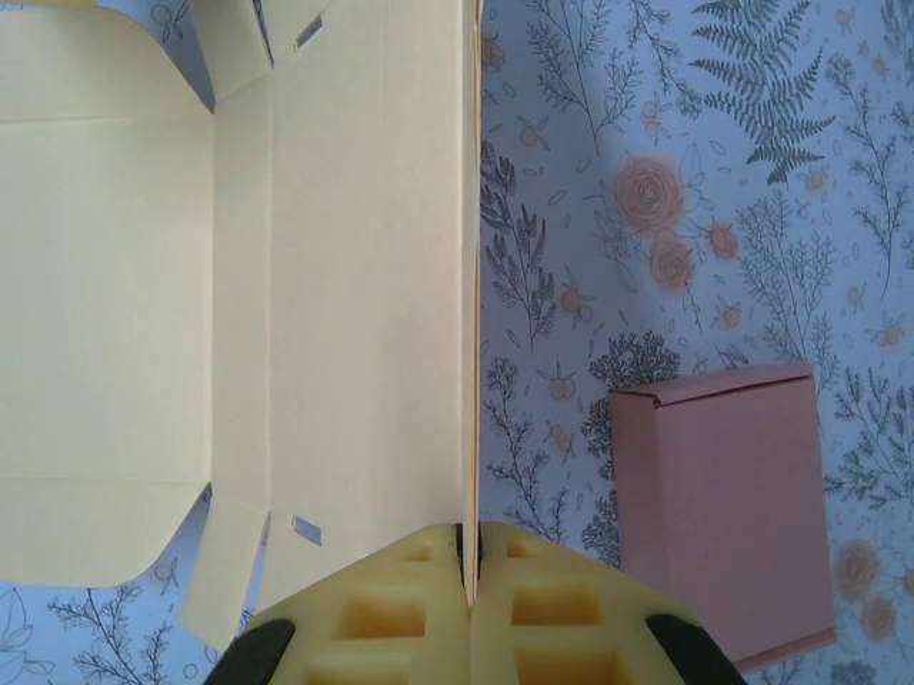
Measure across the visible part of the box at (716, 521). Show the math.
Real span ≈ 11.2 cm
Opposite edges: (618, 529), (825, 513)
Span in pixels = √((825 − 618)² + (529 − 513)²) = 208 px
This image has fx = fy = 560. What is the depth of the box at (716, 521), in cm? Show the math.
Distance = focal length × real span ÷ span in pixels = 560 × 11.2 ÷ 208 = 30.2 cm
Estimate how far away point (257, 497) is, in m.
0.18
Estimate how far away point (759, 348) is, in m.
0.34
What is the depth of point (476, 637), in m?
0.06
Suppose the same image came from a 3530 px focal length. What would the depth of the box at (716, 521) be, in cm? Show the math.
Distance = focal length × real span ÷ span in pixels = 3530 × 11.2 ÷ 208 = 190.1 cm
